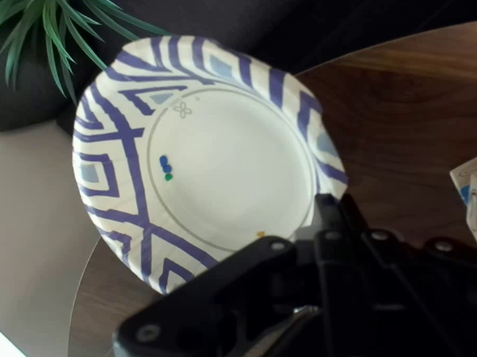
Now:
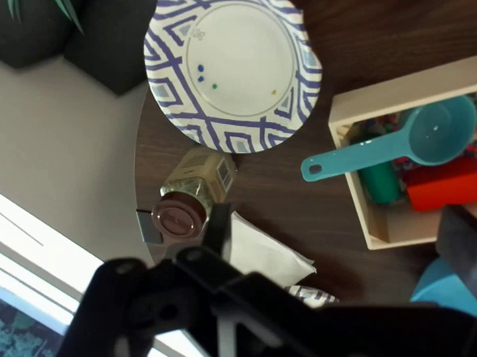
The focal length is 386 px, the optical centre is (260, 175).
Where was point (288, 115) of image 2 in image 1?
hidden
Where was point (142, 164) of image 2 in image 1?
[82, 313]
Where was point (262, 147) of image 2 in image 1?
hidden
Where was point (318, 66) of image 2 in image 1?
hidden
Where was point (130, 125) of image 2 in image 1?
hidden
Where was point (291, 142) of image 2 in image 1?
hidden
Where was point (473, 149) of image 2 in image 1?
out of view
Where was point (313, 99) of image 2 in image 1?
hidden
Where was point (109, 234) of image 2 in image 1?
[54, 333]
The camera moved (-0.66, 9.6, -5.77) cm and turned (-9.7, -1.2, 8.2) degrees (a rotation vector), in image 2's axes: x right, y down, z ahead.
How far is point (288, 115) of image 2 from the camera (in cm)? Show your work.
Match in image 1: hidden, so can't triangulate
Depth ~ 33.2 cm
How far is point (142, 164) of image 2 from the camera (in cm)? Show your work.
Match in image 1: (82, 313)
Lens distortion: small
Without the rotation = (82, 313) rotated by (9.7, 1.2, -8.2) degrees = (116, 264)
Disparity in y = 264 - 164 = 100 px
Pixels from centre = 264 - 175 = 89 px
Depth = (focal length * move down - pixels from centre * move ahead) / disparity = (386 * 9.6 - 89 * (-5.77)) / 100 = (3705.6 - (-513.53)) / 100 = 4219.13 / 100 = 42.2 cm
